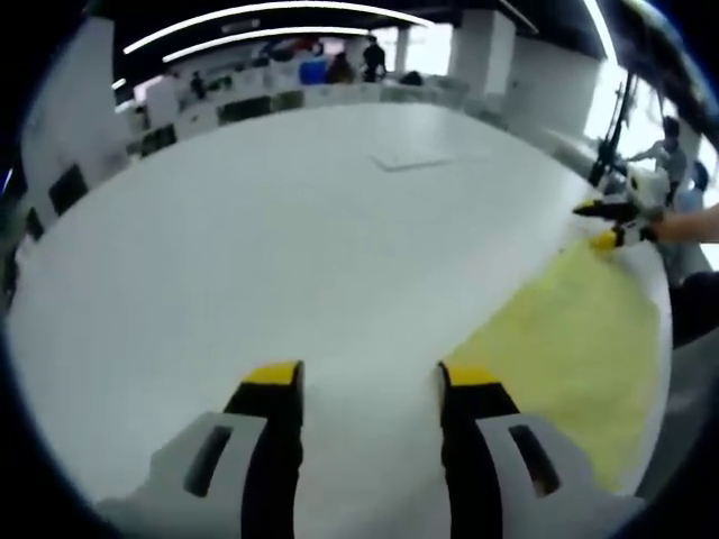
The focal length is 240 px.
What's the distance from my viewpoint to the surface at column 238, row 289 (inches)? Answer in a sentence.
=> The distance between the lens and the surface at column 238, row 289 is 7.1 inches.
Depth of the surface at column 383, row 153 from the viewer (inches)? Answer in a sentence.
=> From the lens, the surface at column 383, row 153 is about 15.6 inches away.
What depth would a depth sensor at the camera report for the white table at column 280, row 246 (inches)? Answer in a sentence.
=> The depth of the white table at column 280, row 246 is 8.6 inches.
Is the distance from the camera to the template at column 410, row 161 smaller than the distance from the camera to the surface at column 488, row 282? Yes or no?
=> no
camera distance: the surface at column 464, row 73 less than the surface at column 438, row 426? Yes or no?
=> no
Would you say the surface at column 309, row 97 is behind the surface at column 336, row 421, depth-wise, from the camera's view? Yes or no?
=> yes
